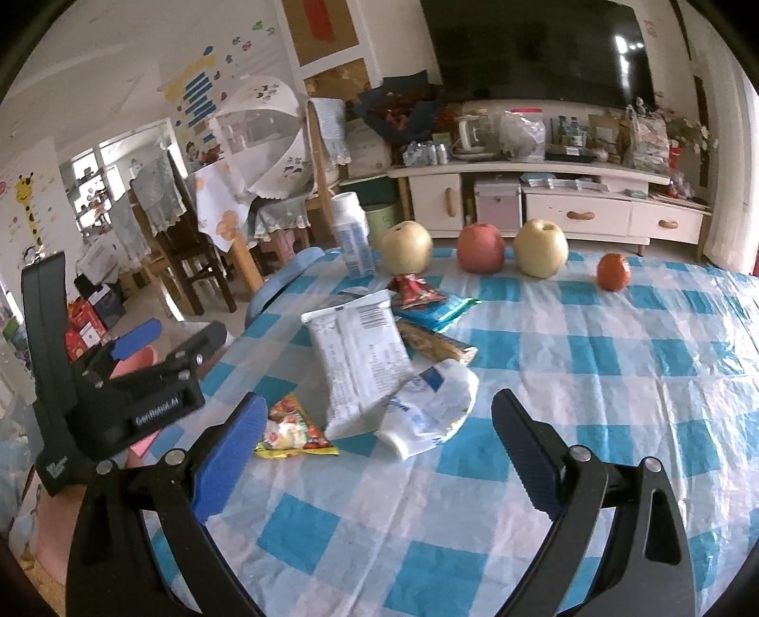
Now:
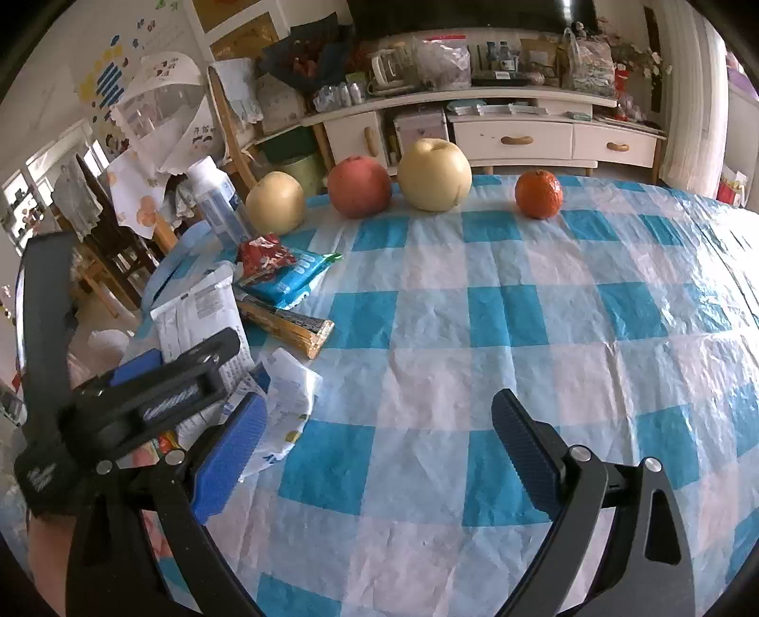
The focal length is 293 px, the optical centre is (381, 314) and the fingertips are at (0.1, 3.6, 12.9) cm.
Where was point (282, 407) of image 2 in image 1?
[448, 402]
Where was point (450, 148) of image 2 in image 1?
[556, 229]
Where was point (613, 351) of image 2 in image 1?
[660, 382]
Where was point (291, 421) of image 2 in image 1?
[456, 413]
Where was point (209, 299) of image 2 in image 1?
[374, 315]
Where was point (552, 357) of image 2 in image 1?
[623, 383]
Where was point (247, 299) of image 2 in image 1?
[402, 321]
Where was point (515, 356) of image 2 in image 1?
[601, 381]
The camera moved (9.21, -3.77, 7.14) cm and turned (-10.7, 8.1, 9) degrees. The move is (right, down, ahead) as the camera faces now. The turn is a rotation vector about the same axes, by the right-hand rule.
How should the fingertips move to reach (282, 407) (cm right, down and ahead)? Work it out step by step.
Match in image 1: (448, 402)
Lens distortion: too large to triangulate
Depth by eye ≈ 17.4 cm
Right of the camera ≈ -6.4 cm
Down from the camera ≈ 6.0 cm
From the fingertips = (right, down, depth) − fingertips = (-6.4, 6.0, 17.4) − (0.1, 3.6, 12.9) = (-6.5, 2.4, 4.5) cm
Would the fingertips close on that exact spot? no
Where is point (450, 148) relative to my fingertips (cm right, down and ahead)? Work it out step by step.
Match in image 1: (556, 229)
Lens distortion: too large to triangulate
Depth by eye ≈ 25.5 cm
Right of the camera ≈ 6.9 cm
Down from the camera ≈ -16.6 cm
From the fingertips = (right, down, depth) − fingertips = (6.9, -16.6, 25.5) − (0.1, 3.6, 12.9) = (6.8, -20.2, 12.6) cm
Would the fingertips close on that exact spot? no
